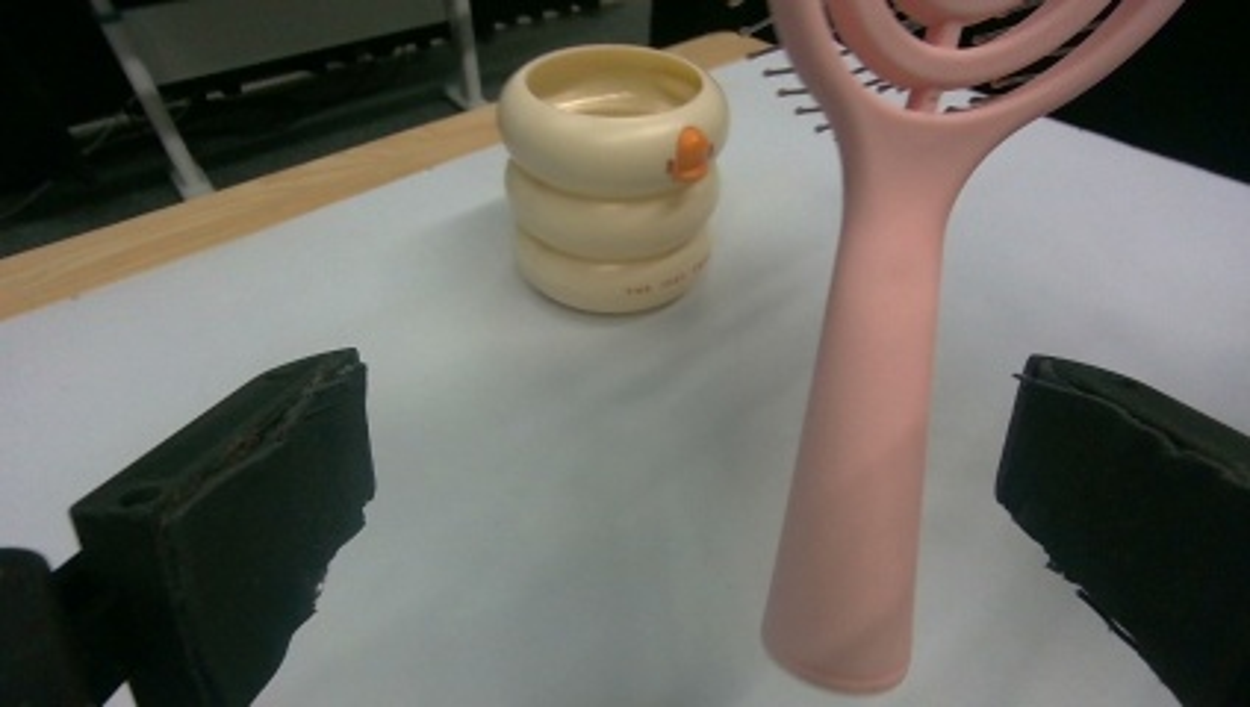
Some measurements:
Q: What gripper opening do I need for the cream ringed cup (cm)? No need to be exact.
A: 10 cm
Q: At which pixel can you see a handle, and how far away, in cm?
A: [871, 443], 12 cm
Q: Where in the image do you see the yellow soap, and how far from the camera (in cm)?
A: not in view
